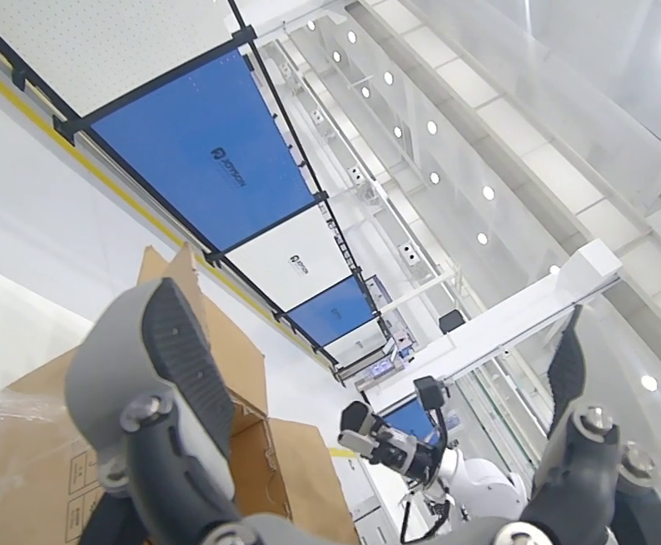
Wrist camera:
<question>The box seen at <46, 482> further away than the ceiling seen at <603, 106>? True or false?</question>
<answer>False.</answer>
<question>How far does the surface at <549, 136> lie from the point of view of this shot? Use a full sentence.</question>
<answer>The surface at <549, 136> lies at roughly 671.5 cm from the camera.</answer>
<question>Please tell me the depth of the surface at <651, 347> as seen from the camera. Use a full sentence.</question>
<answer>In camera coordinates, the surface at <651, 347> has a depth of 613.9 cm.</answer>
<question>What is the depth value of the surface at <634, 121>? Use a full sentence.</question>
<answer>The camera sees the surface at <634, 121> at a depth of 546.4 cm.</answer>
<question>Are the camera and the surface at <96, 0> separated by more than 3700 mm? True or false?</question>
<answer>False.</answer>
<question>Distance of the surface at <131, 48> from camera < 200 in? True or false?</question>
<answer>True.</answer>
